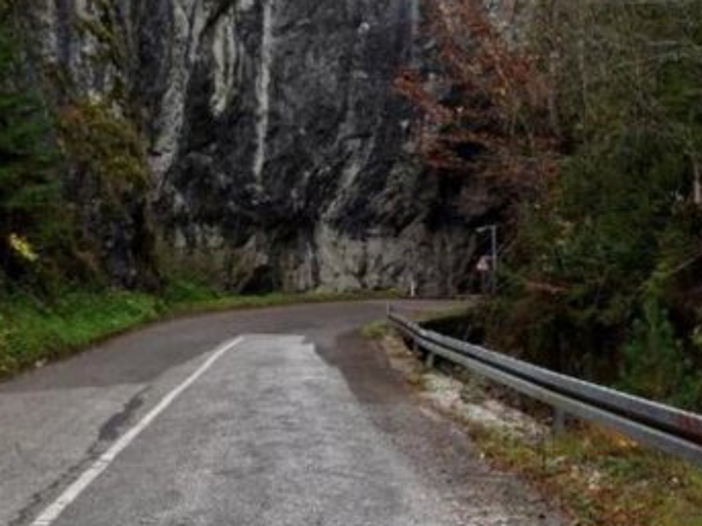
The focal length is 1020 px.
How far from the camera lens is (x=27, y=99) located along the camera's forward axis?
71.4 feet

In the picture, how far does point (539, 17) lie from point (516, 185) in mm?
3972

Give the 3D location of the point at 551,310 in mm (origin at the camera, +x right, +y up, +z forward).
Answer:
(3280, -773, 16502)

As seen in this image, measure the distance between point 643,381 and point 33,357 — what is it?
11617 millimetres

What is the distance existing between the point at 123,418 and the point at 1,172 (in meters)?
11.1

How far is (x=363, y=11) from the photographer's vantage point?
1719 inches

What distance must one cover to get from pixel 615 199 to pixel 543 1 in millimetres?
9889

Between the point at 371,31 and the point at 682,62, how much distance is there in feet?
104

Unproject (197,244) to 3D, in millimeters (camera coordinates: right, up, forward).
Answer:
(-6594, 808, 45540)

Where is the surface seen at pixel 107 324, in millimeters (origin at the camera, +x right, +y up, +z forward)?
(-5892, -1496, 25888)

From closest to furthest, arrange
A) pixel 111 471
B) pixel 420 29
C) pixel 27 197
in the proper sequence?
1. pixel 111 471
2. pixel 27 197
3. pixel 420 29

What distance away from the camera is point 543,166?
2072cm

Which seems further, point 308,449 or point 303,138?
point 303,138

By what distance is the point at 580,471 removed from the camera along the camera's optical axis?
7.60 metres

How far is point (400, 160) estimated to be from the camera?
46.4 metres

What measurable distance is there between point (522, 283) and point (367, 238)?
3128cm

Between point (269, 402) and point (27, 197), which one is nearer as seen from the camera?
point (269, 402)

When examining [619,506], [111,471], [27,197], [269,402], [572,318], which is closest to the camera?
[619,506]

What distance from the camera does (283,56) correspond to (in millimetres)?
43739

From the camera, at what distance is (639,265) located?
13.9 meters

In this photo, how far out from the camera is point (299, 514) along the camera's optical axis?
6634 millimetres

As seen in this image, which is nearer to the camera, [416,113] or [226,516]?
[226,516]

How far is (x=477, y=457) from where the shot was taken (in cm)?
859
